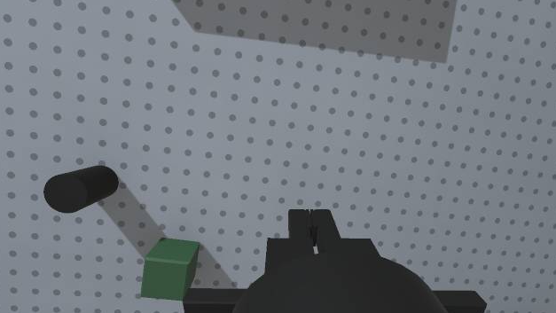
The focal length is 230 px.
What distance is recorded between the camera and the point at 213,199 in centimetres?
16.1

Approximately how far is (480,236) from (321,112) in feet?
0.55

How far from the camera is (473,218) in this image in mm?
183

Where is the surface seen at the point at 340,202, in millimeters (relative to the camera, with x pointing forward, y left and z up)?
(171, -47, -35)

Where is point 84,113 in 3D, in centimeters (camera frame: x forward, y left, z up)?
(14.6, 12.5, 2.8)

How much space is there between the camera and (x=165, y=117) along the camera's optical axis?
15.1 cm

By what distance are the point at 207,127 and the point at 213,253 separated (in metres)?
0.09

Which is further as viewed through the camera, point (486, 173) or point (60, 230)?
point (486, 173)

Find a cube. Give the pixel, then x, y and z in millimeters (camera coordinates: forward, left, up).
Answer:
[169,269], at (137, 66, -69)

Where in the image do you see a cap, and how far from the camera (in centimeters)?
(80, 188), 12.5 centimeters

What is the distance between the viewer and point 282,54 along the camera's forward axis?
0.502 ft

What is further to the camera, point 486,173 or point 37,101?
point 486,173

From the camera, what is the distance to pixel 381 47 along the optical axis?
0.16m

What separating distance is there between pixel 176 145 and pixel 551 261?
0.32 m

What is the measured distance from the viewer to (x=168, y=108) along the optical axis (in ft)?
0.49

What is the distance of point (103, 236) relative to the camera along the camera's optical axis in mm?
158

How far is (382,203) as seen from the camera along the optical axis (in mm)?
174

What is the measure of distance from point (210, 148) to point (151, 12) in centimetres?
9.2
